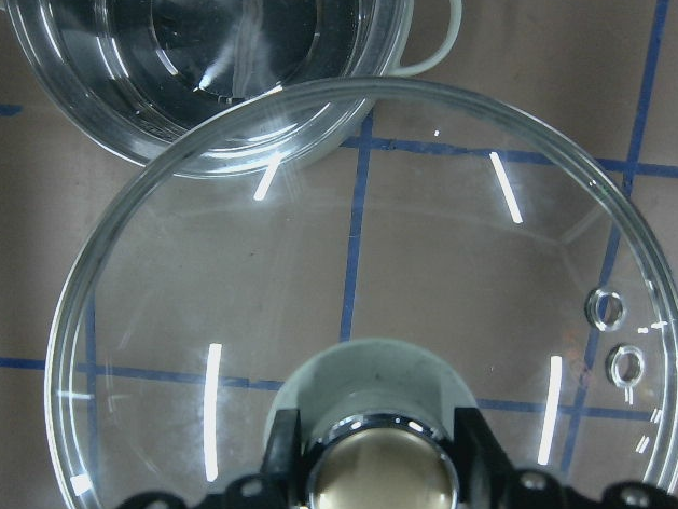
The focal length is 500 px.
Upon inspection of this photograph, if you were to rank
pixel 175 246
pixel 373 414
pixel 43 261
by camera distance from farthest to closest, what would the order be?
pixel 43 261 → pixel 175 246 → pixel 373 414

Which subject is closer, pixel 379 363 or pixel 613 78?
pixel 379 363

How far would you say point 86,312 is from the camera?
192 millimetres

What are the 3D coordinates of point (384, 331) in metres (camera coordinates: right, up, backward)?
(0.043, -0.073, -0.476)

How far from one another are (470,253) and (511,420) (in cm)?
17.3

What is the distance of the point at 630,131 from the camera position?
43.8 centimetres

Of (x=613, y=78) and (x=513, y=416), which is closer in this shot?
(x=613, y=78)

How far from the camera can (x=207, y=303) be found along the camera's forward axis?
424mm

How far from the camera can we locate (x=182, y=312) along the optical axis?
422 millimetres

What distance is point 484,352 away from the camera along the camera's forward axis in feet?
1.57

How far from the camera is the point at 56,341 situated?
191 mm

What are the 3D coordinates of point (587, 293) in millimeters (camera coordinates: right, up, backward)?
(230, -36, -463)

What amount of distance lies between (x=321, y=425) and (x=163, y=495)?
0.162ft

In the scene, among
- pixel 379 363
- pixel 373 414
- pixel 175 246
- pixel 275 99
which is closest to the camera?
pixel 373 414

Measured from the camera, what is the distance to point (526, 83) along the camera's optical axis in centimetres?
43.0

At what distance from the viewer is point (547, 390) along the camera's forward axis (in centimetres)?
48.5

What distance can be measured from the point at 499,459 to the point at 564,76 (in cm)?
39.9

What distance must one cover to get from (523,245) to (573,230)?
0.151 feet

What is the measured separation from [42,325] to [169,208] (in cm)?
22.4

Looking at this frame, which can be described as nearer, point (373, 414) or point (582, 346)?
point (373, 414)

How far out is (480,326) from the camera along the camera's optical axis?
0.47 metres

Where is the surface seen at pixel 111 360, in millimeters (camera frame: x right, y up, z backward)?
(-193, -90, -425)

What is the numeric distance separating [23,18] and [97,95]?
57 millimetres
